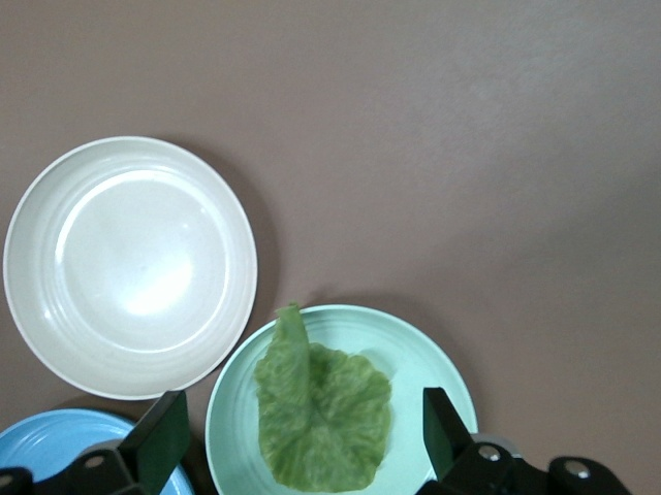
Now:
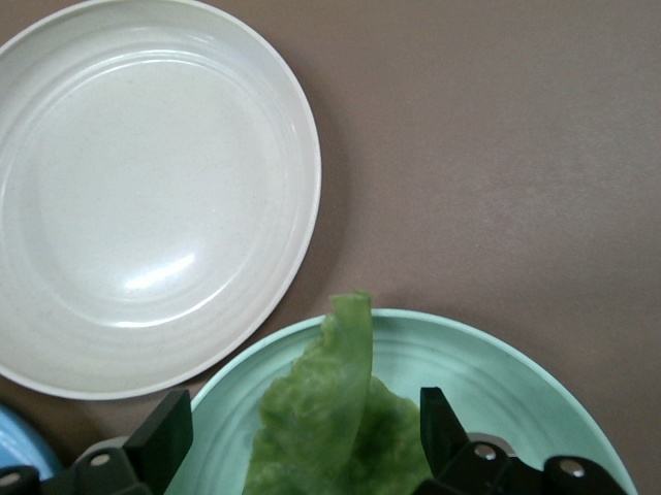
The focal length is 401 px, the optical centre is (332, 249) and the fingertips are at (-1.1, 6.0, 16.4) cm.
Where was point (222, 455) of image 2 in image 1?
[242, 406]
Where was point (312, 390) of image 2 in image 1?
[279, 361]
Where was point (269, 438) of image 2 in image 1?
[264, 391]
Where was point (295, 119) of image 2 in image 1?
[226, 197]
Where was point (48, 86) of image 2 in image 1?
[58, 208]
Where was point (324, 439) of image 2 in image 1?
[293, 384]
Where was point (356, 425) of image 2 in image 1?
[307, 373]
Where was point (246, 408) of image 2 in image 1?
[248, 378]
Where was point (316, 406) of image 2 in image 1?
[283, 369]
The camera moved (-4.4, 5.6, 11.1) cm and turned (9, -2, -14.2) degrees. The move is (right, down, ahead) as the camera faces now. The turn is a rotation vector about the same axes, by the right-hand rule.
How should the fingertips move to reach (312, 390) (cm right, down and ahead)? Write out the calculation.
Same point in image 1: (279, 361)
Lens distortion: small
Without the rotation = (279, 361) rotated by (-9, 2, 14.2) degrees = (255, 415)
Shift in x = 255 − 312 = -57 px
Pixels from centre = 255 − 332 = -77 px
Depth = (focal length × move right − pixels from centre × move ahead) / shift = (401 × (-4.4) − (-77) × 11.1) / (-57) = (-1764.4 − (-854.7)) / (-57) = -909.7 / (-57) = 16.0 cm
Right of the camera = (x − centre x) × depth / focal length = (312 − 332) × 16.0 / 401 = -0.8 cm
Down from the camera = (y − centre y) × depth / focal length = (390 − 249) × 16.0 / 401 = 5.6 cm
Offset = (right, down, depth) − fingertips = (-0.8, 5.6, 16.0) − (-1.1, 6.0, 16.4) = (0.3, -0.4, -0.4) cm
Would closing now pinch that exact spot? yes
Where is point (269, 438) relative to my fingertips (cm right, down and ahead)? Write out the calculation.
Same point in image 1: (264, 391)
Lens distortion: small
Without the rotation = (264, 391) rotated by (-9, 2, 14.2) degrees = (231, 443)
Shift in x = 231 − 269 = -38 px
Pixels from centre = 231 − 332 = -101 px
Depth = (focal length × move right − pixels from centre × move ahead) / shift = (401 × (-4.4) − (-101) × 11.1) / (-38) = (-1764.4 − (-1121.1)) / (-38) = -643.3 / (-38) = 16.9 cm
Right of the camera = (x − centre x) × depth / focal length = (269 − 332) × 16.9 / 401 = -2.7 cm
Down from the camera = (y − centre y) × depth / focal length = (438 − 249) × 16.9 / 401 = 8.0 cm
Offset = (right, down, depth) − fingertips = (-2.7, 8.0, 16.9) − (-1.1, 6.0, 16.4) = (-1.6, 2.0, 0.5) cm
Would closing now pinch that exact spot? no
